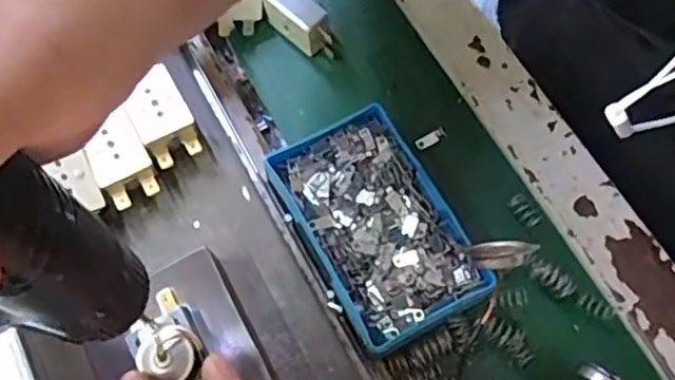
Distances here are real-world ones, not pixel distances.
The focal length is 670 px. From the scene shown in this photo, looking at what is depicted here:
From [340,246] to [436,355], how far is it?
2.82 inches

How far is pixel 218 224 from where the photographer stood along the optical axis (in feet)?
1.09

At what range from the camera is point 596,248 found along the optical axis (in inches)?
13.66

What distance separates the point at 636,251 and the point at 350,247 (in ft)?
0.48

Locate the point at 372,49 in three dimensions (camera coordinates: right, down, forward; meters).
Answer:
(0.021, -0.083, 0.394)

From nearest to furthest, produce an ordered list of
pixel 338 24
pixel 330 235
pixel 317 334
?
1. pixel 317 334
2. pixel 330 235
3. pixel 338 24

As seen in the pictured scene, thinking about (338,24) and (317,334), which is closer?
(317,334)

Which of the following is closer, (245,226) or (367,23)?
(245,226)

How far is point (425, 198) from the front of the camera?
0.34 m

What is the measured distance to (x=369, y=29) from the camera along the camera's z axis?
397 millimetres

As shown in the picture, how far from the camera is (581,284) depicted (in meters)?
0.34

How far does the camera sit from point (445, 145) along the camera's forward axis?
1.224 ft

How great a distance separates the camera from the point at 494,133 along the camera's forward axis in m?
0.37

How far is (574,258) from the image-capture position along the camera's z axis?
0.34 meters

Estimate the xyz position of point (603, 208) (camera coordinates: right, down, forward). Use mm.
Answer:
(141, 10, 354)

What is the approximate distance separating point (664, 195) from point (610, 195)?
0.112 ft

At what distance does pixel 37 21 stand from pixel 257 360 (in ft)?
0.63

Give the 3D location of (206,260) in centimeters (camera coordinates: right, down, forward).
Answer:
(-6.0, 3.2, 30.4)

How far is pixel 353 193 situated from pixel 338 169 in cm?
1.6

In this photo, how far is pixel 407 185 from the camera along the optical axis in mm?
346

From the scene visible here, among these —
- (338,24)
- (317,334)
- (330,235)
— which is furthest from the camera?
(338,24)

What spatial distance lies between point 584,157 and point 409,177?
0.10 m

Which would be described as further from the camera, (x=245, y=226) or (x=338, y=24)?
(x=338, y=24)
